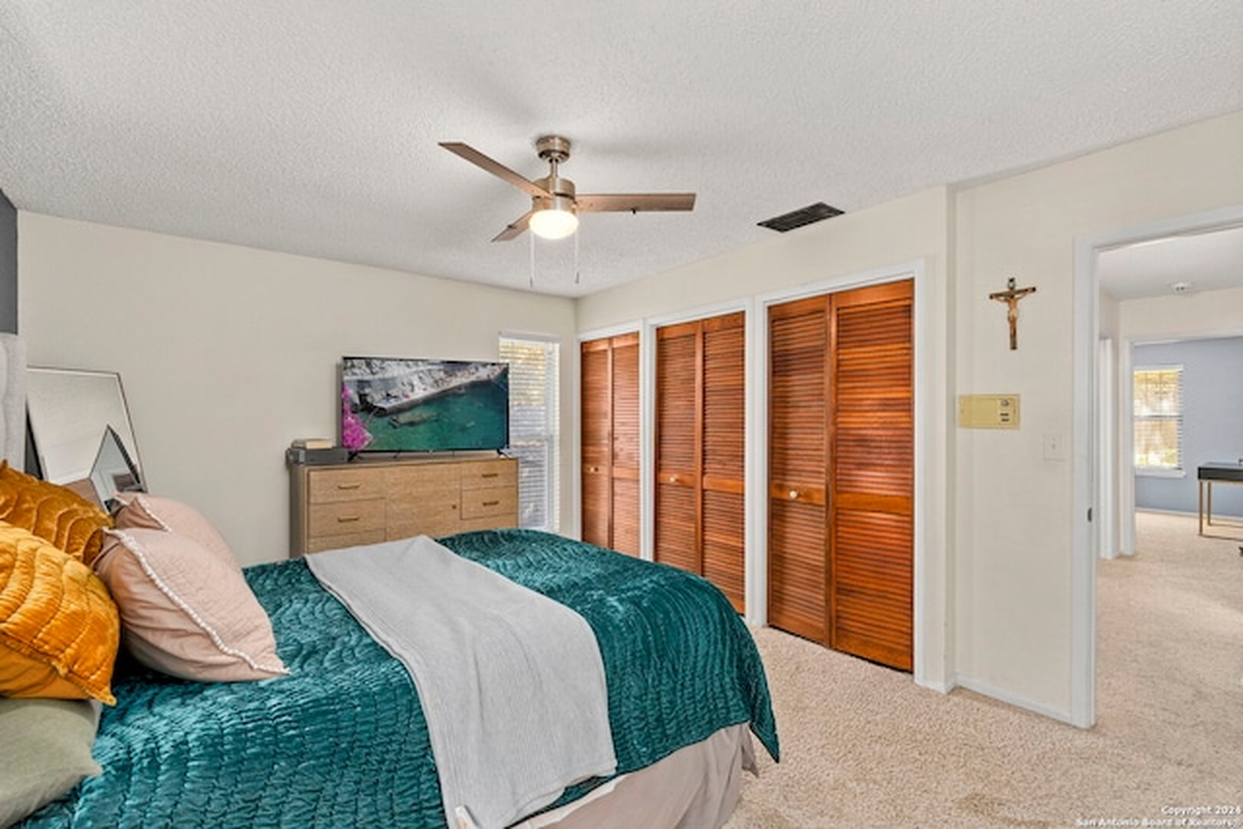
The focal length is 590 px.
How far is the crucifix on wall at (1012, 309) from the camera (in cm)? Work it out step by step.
Edges: (1032, 285), (1010, 350)
Physical size ≈ 31.4 cm
Size in the image = √((1032 − 1010)² + (350 − 285)²) = 69 px
Depth = focal length × physical size / size in the image = 590 × 31.4 / 69 = 268.5 cm
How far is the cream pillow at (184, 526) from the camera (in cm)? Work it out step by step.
Edges: (112, 512), (234, 554)
Physical size ≈ 40.0 cm
Size in the image = √((234 − 112)² + (554 − 512)²) = 129 px
Depth = focal length × physical size / size in the image = 590 × 40.0 / 129 = 182.9 cm
